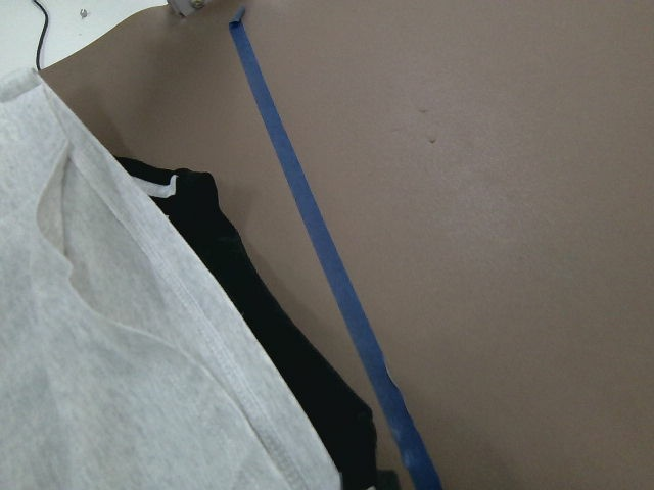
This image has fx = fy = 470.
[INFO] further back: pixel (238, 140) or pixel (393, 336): pixel (238, 140)
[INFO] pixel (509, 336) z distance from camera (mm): 193
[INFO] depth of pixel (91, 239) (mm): 259
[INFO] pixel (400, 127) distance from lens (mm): 252
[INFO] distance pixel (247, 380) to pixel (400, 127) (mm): 150
